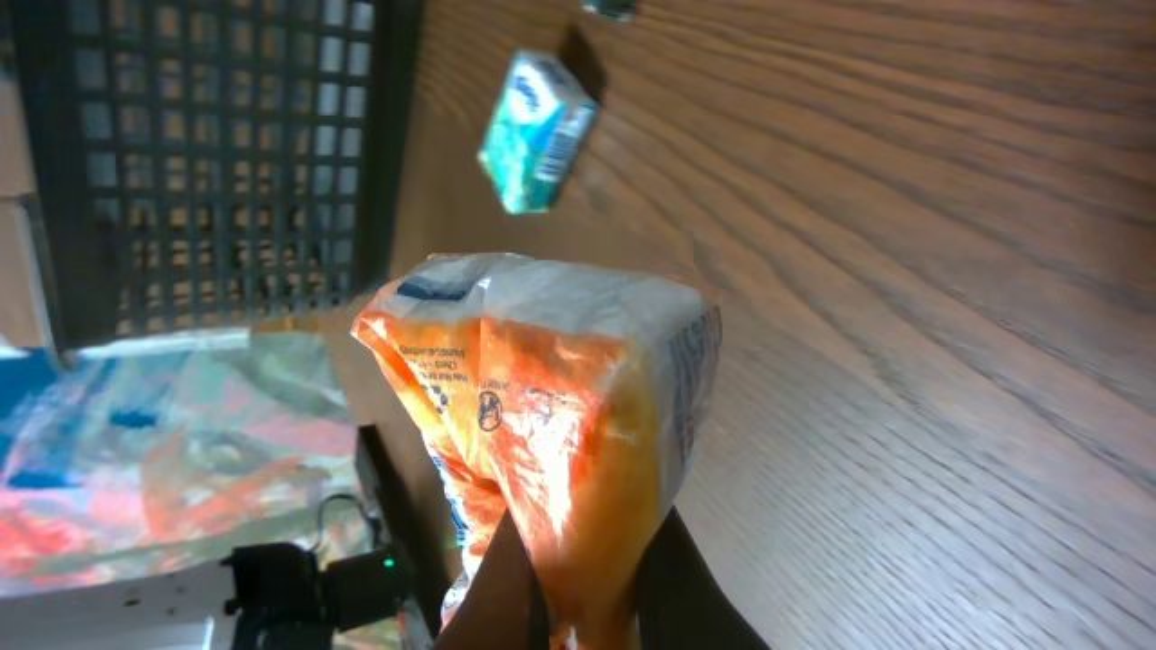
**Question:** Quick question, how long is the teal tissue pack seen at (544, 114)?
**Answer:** 0.081 metres

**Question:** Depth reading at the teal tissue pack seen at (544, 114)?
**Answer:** 0.297 metres

